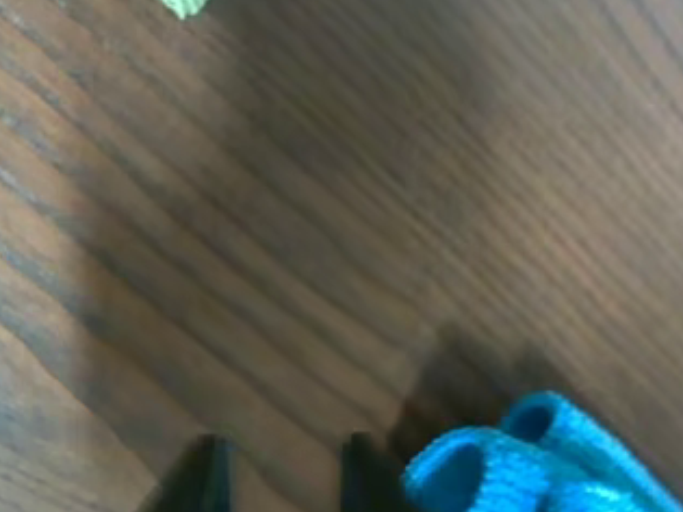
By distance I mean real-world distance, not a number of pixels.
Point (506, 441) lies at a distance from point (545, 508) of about 1.8 cm.
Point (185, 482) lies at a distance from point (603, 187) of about 19.1 cm.
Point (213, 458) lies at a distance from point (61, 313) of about 8.4 cm.
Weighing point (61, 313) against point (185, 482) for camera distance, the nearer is point (185, 482).
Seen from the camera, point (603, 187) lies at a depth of 23.3 cm.
